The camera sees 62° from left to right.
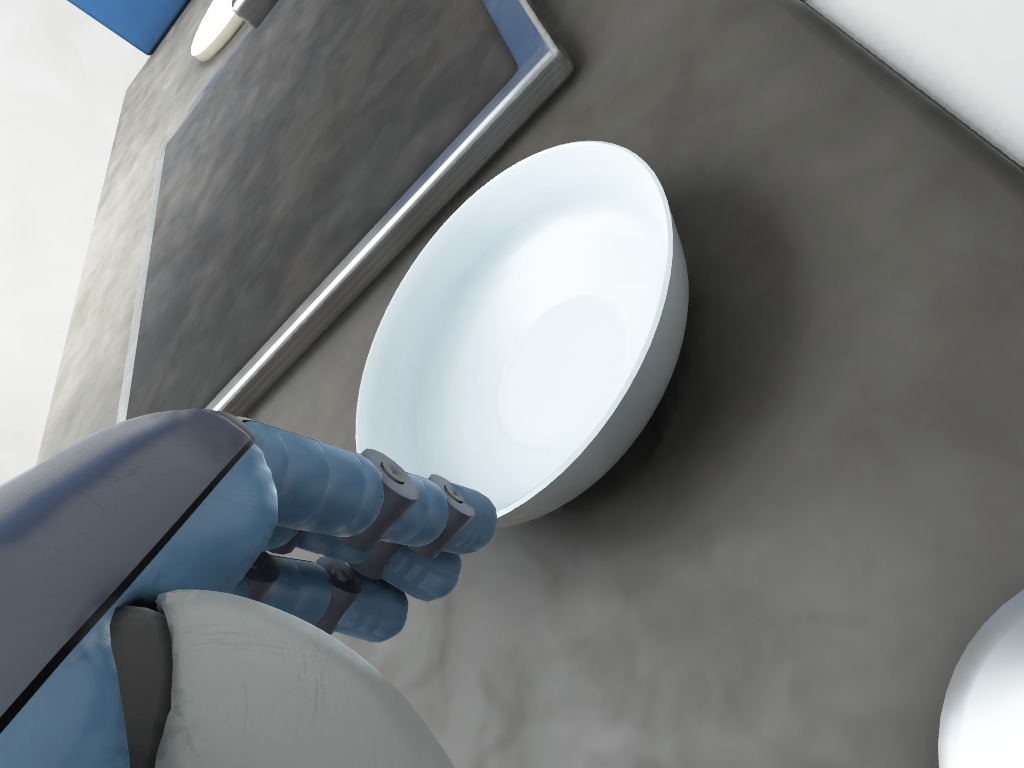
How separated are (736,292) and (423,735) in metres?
0.28

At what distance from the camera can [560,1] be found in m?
0.55

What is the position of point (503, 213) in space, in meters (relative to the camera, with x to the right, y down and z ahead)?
(-0.004, -0.083, 0.416)

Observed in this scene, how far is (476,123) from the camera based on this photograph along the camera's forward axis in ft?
1.67

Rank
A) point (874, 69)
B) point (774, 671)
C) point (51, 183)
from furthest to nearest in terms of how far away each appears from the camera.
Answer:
point (51, 183) → point (874, 69) → point (774, 671)

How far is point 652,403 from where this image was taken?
30.7cm

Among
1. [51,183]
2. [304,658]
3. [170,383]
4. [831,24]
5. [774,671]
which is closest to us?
[304,658]

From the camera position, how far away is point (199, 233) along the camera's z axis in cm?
80.7

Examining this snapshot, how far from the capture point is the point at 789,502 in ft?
0.93

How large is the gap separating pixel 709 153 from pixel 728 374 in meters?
0.12

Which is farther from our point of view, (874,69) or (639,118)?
(639,118)

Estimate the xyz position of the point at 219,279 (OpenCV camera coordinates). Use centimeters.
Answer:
(-24.3, -8.7, 70.9)

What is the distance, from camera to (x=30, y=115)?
2531 mm

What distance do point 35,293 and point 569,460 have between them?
3.13 m

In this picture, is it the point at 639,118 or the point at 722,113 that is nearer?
the point at 722,113

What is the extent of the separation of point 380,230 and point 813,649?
0.38 metres

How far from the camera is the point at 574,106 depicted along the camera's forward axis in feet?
1.58

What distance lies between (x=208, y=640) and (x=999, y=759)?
19.8 centimetres

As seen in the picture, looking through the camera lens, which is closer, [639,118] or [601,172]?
[601,172]

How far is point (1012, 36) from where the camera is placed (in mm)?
199

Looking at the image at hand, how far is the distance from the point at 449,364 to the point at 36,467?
1.099ft

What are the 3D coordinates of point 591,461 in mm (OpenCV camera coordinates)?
(28, 27, 299)

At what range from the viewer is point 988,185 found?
0.28m
